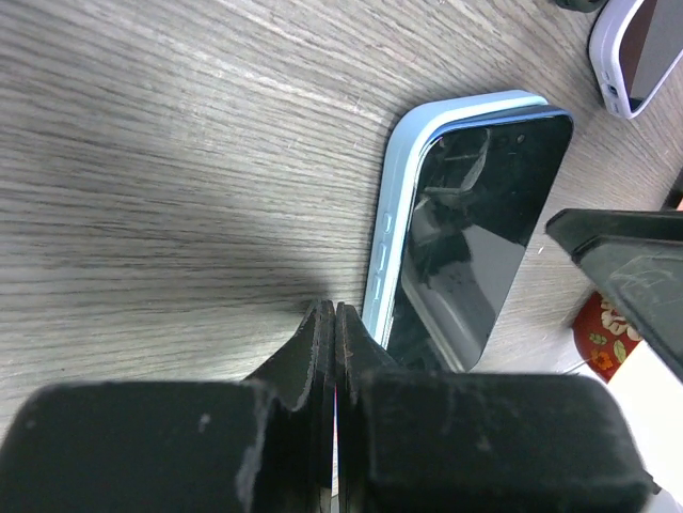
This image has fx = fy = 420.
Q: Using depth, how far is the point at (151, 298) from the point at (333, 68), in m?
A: 0.073 m.
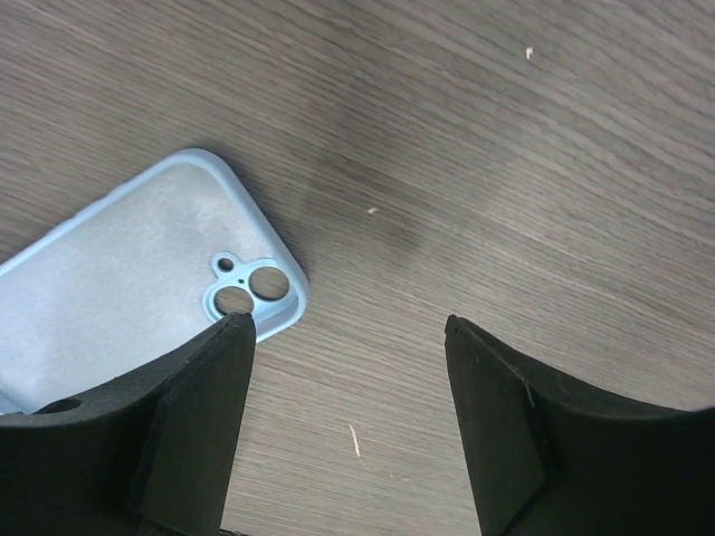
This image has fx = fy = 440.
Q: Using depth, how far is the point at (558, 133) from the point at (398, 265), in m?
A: 0.074 m.
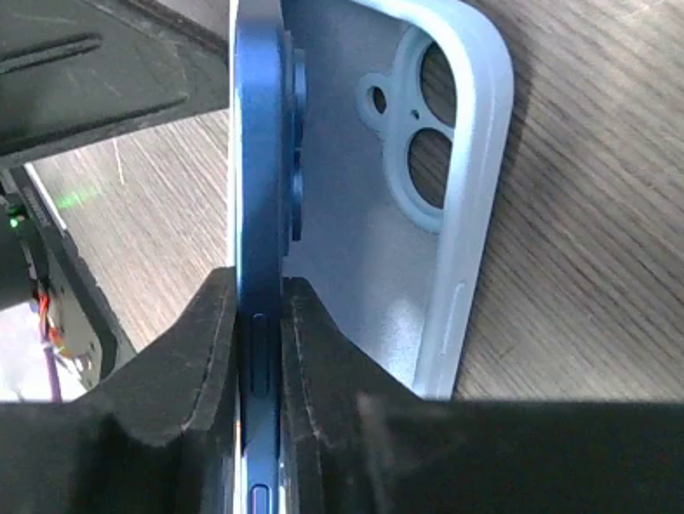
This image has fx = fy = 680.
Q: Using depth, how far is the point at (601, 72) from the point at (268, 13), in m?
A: 0.050 m.
